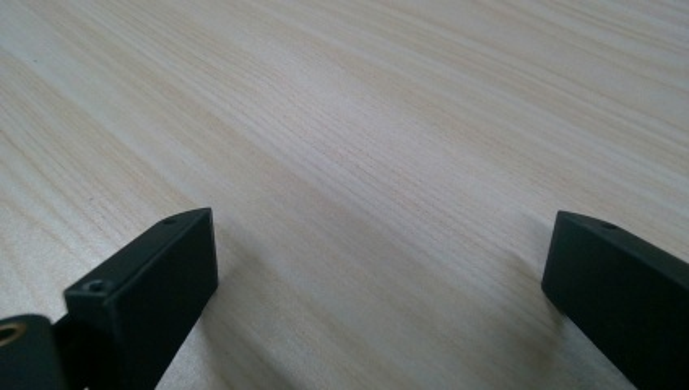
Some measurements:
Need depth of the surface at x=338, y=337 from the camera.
93 mm

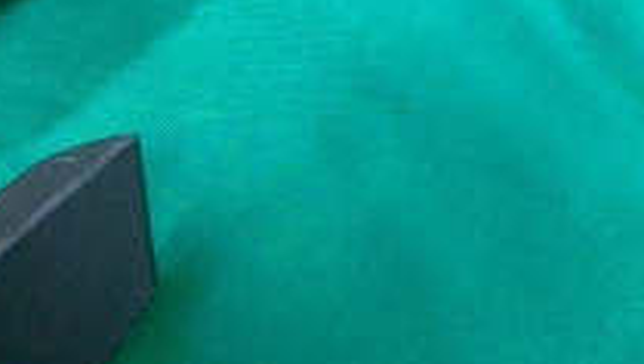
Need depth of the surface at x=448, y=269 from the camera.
88 mm

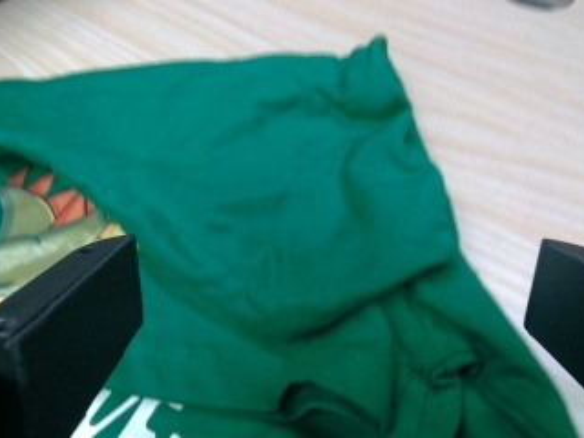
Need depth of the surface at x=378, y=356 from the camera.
134 mm

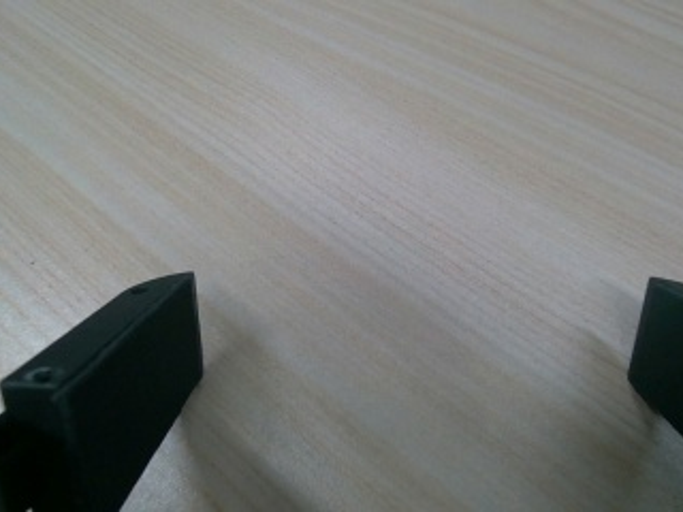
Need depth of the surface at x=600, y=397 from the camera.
94 mm

